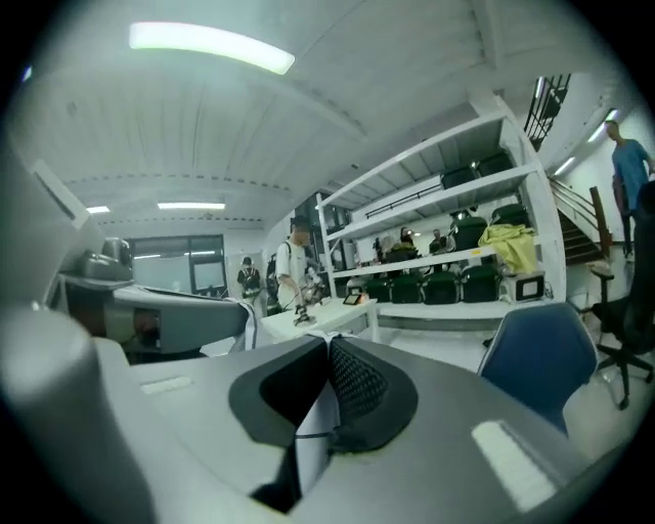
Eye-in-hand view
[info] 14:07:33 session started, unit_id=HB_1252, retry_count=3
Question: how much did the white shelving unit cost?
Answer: can't tell from a photo

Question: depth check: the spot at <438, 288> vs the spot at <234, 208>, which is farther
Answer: the spot at <234, 208>

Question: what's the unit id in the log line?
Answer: HB_1252

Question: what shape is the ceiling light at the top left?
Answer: it's a long, narrow strip.

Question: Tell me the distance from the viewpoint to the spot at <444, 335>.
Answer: 128.8 cm

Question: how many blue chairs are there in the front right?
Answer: just one

